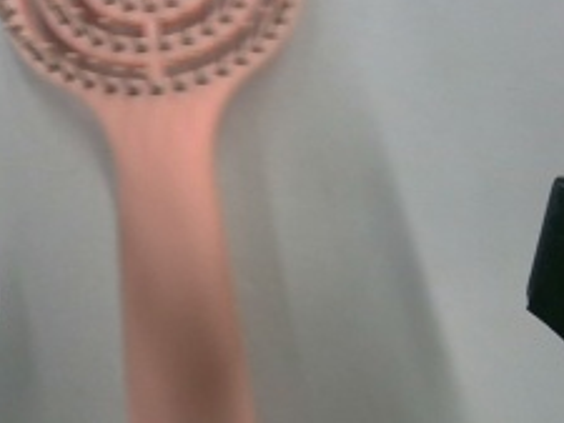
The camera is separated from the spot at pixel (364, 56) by 140 millimeters.
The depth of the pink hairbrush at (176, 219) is 127 millimeters.
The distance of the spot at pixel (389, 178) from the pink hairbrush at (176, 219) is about 54 millimeters.
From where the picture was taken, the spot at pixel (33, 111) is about 128 millimeters away.
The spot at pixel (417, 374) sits 139 millimeters from the camera.
